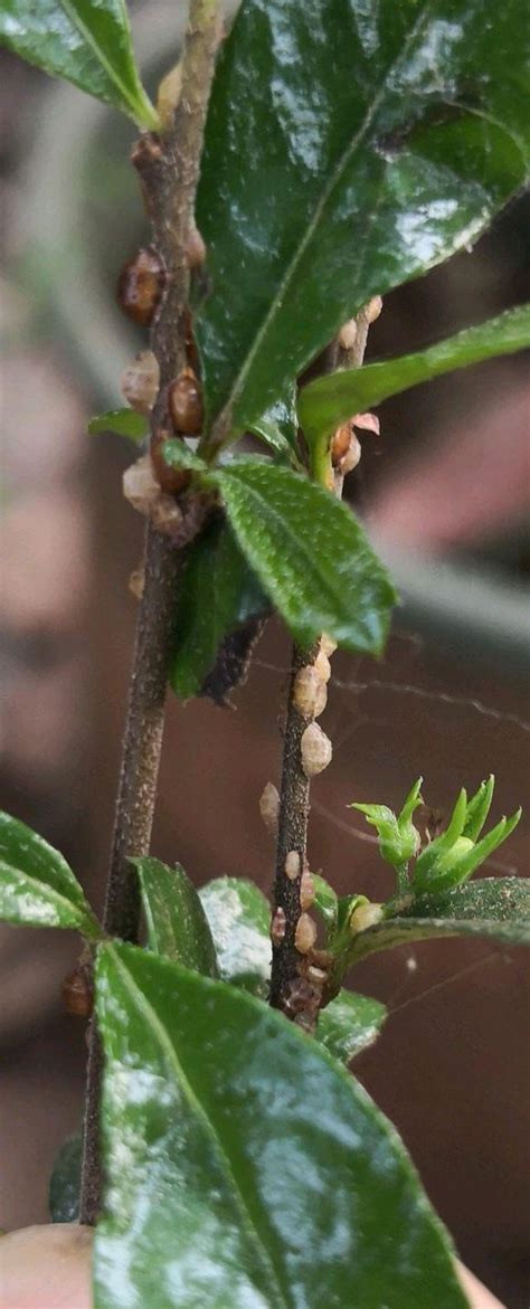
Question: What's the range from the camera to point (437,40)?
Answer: 6.4 cm

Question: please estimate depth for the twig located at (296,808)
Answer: 7.9 cm

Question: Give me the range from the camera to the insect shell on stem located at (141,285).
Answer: 6.9 cm

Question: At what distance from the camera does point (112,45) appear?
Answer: 6.7 cm

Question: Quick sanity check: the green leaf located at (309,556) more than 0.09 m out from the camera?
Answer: nope

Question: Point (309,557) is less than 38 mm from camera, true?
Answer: nope

